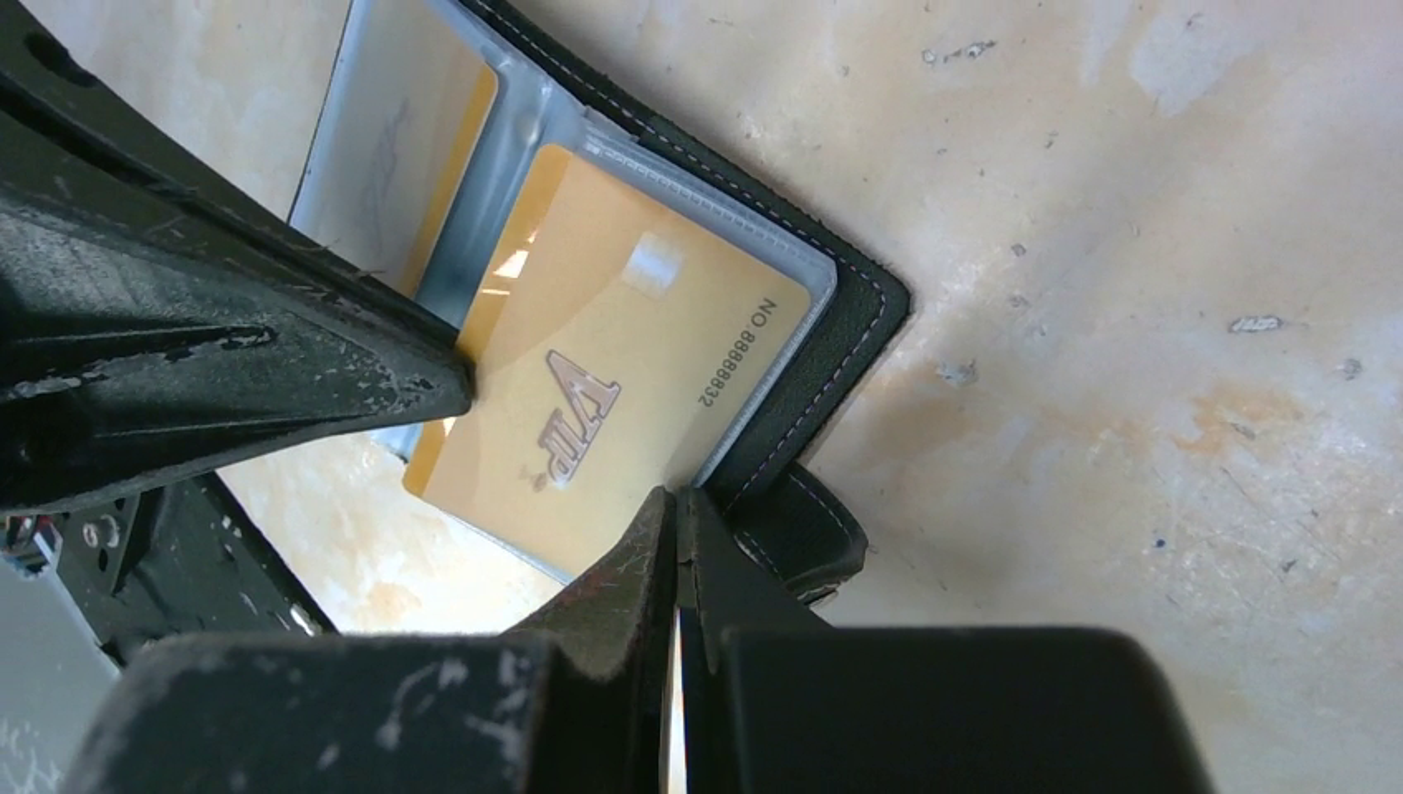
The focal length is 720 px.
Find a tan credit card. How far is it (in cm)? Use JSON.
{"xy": [631, 326], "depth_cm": 13.8}
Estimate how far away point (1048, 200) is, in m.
0.115
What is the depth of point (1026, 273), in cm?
11.8
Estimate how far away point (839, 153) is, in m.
0.129
